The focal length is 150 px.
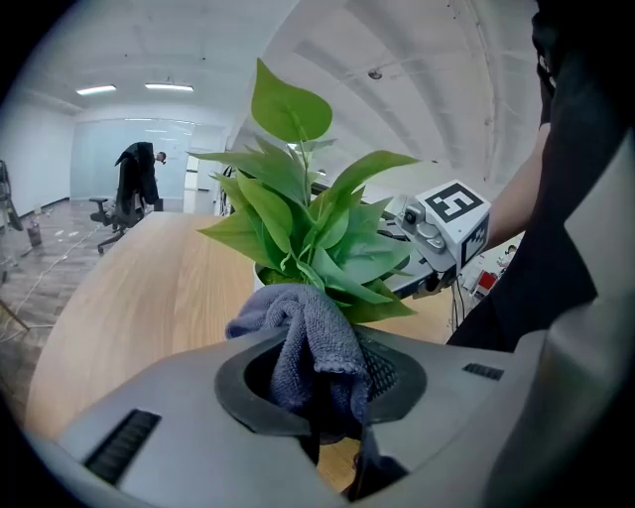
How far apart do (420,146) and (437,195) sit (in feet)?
18.816

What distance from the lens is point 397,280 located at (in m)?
0.148

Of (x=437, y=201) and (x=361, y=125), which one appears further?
(x=361, y=125)

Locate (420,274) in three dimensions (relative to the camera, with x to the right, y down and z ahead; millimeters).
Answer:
(111, 22, 142)

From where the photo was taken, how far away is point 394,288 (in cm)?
14.5

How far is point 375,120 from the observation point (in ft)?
10.505

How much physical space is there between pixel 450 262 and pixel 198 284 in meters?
0.352

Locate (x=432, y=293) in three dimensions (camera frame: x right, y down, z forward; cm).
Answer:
(15.2, 5.2, 16.6)

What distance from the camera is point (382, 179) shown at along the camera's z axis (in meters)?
5.511

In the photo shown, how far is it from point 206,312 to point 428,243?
290 millimetres

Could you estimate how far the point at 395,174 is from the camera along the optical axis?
5.112 metres

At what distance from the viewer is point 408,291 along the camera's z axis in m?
0.149

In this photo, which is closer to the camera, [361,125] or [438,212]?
[438,212]

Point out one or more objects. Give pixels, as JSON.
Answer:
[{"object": "cloth", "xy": [299, 318]}, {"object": "lowest leaves", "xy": [317, 233]}]

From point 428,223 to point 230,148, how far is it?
23.454ft

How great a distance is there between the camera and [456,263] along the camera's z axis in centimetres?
13.0

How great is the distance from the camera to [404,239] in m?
0.177
